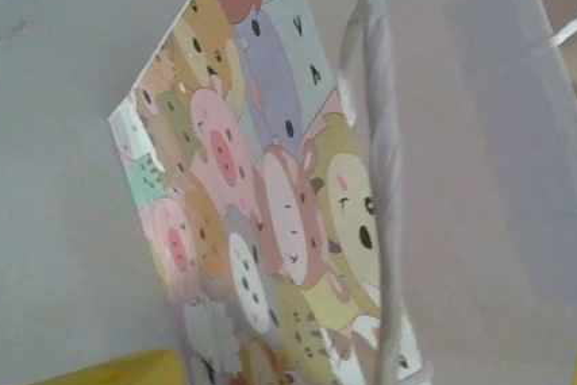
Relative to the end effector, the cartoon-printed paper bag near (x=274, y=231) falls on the left.
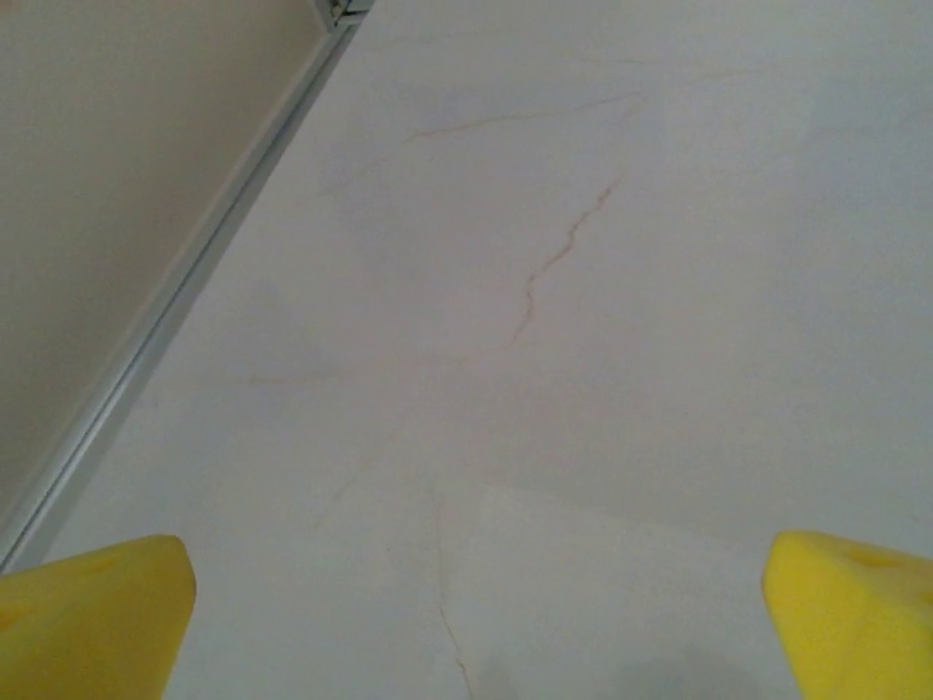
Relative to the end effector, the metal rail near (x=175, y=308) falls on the left.
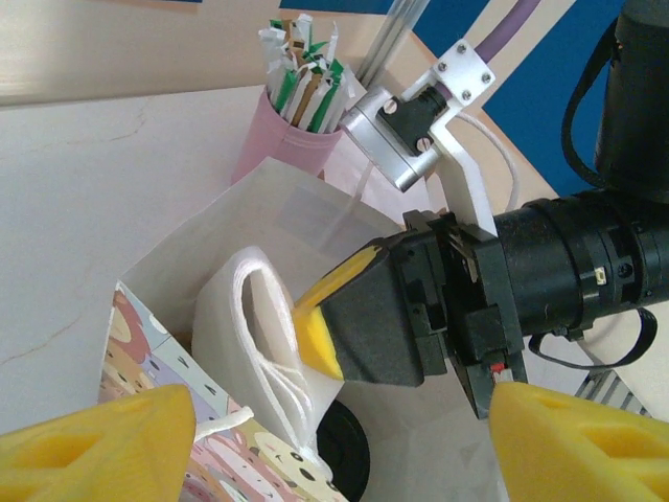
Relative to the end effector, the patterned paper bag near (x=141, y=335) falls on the left.
